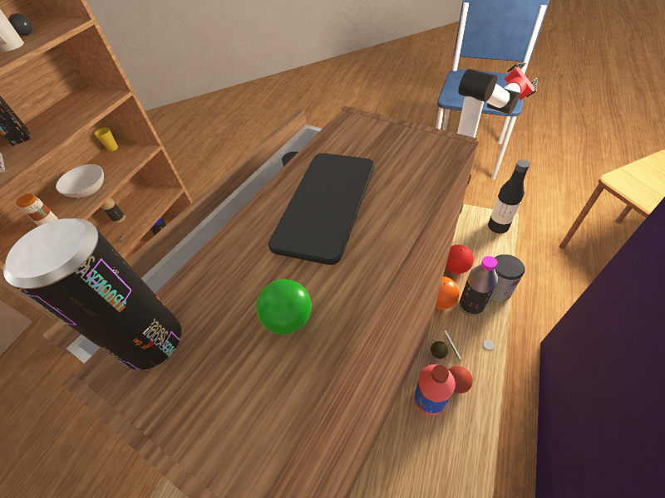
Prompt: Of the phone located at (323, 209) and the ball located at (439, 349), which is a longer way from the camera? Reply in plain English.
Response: The ball is further.

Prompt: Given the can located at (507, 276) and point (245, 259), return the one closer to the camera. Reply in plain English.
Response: Point (245, 259).

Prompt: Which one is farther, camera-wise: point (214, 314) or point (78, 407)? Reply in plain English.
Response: The more distant is point (78, 407).

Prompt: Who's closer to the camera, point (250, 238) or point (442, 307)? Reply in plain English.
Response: Point (250, 238) sits closer.

